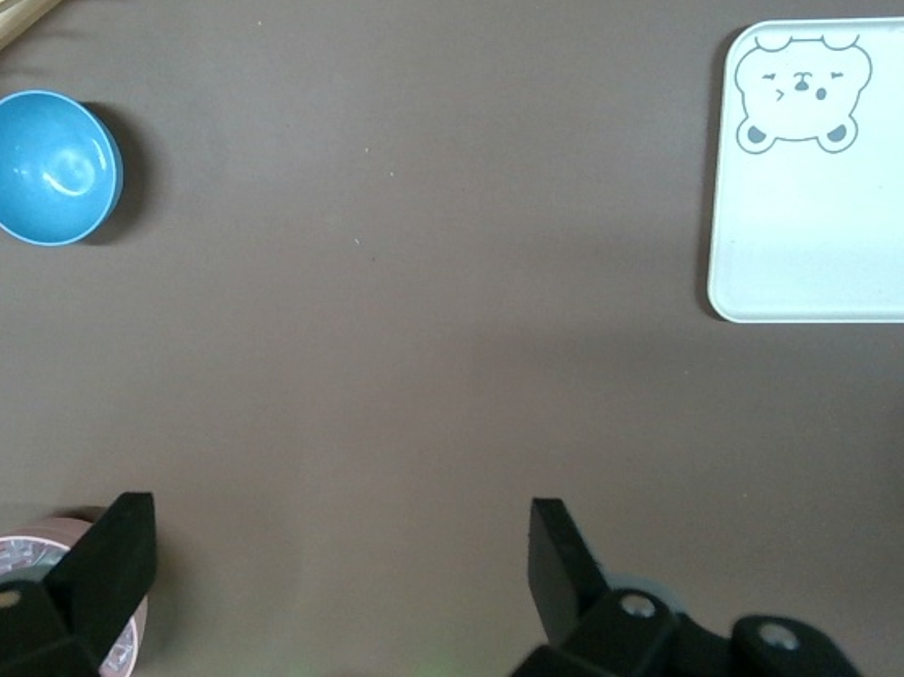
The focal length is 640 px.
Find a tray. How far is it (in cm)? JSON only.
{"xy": [808, 233], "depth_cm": 58.0}
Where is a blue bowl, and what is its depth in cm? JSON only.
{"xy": [45, 159], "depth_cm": 58.9}
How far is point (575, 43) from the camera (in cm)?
56.4
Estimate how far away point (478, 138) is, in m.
0.58
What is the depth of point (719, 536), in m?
0.64
